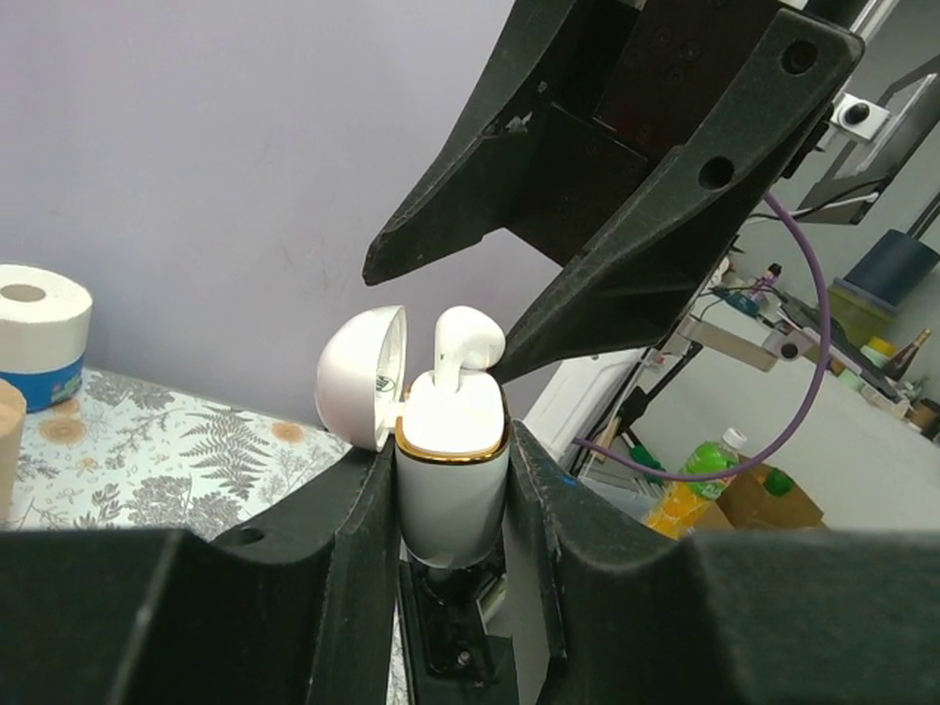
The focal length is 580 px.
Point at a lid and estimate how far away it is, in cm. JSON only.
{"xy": [360, 367], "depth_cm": 10.7}
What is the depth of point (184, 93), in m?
0.583
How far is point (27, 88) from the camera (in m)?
0.555
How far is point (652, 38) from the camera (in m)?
0.174
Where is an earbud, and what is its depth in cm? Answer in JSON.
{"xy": [467, 337], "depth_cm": 13.5}
